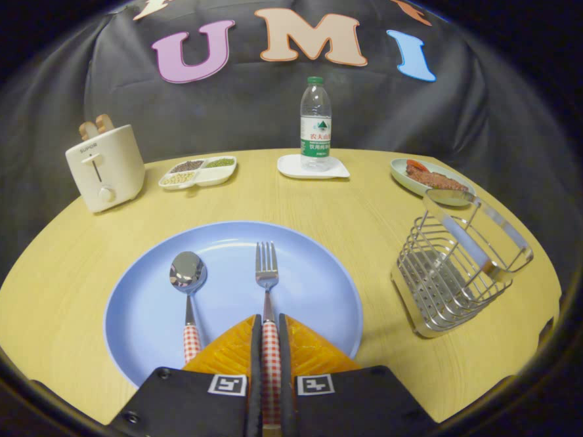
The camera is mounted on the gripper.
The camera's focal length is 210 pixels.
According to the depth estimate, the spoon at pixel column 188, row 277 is 17.2 cm from the camera.
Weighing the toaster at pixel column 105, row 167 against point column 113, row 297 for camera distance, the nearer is point column 113, row 297.
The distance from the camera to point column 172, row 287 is 17.0 cm.
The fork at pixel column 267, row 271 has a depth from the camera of 19.2 cm.
